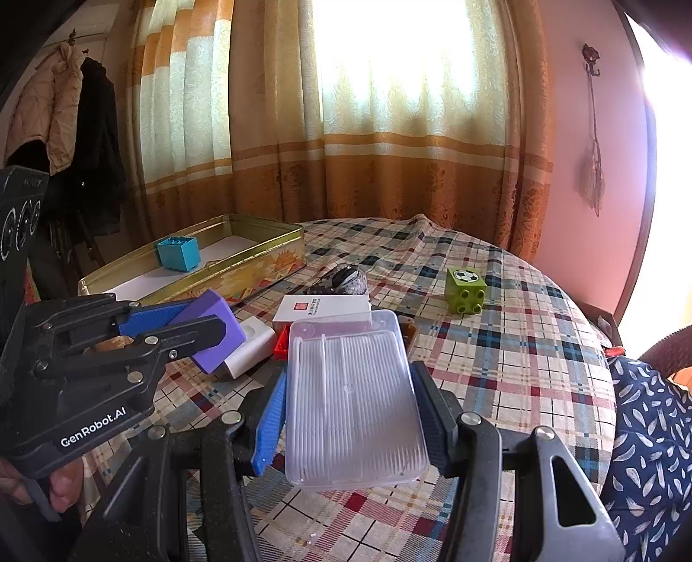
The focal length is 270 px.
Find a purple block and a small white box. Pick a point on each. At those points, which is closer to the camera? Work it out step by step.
Purple block: at (210, 303), depth ~ 13.9 cm
Small white box: at (296, 307), depth ~ 21.6 cm
Compare the depths: 13.9 < 21.6
Answer: purple block
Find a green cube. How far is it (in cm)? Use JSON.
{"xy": [465, 285], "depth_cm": 22.6}
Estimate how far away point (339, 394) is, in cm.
10.3
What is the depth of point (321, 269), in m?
0.33
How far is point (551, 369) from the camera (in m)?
0.15
